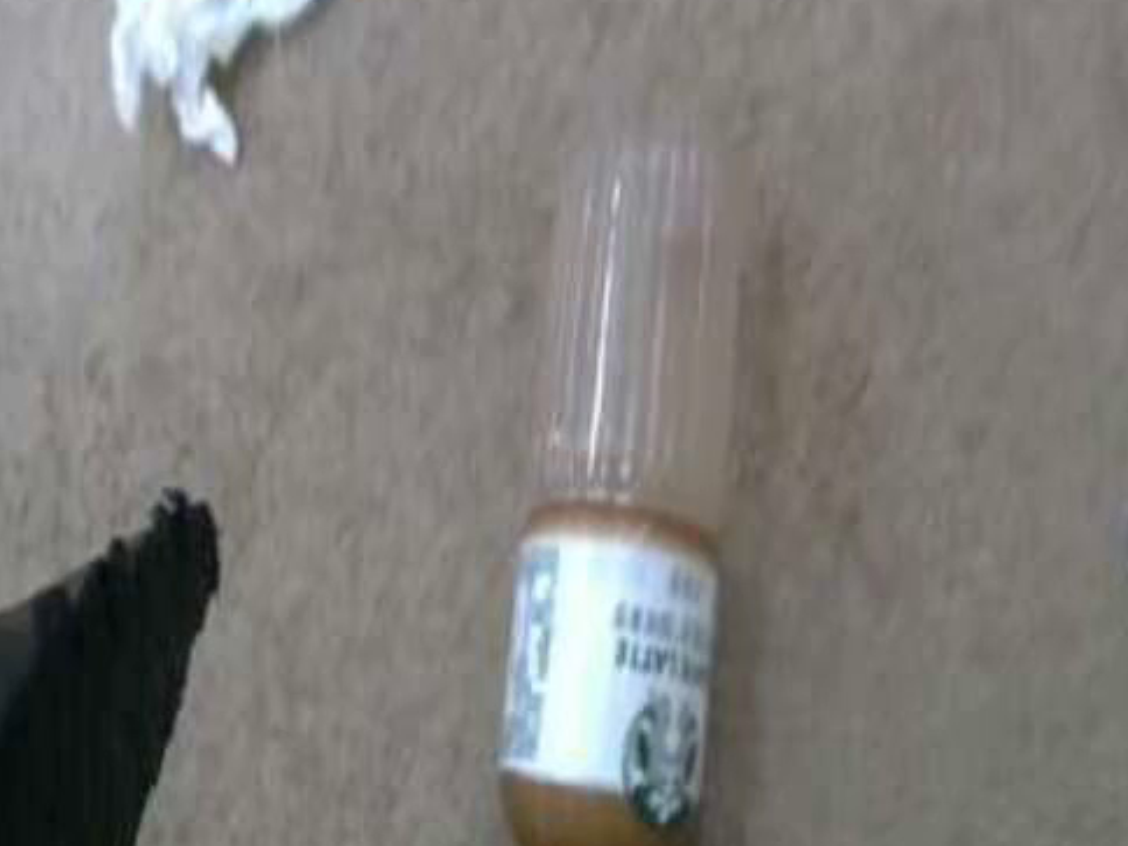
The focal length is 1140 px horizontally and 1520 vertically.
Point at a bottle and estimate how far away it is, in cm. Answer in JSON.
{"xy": [614, 609], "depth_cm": 26.6}
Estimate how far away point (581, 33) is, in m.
0.365
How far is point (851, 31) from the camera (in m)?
0.318
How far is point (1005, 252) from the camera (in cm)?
28.6
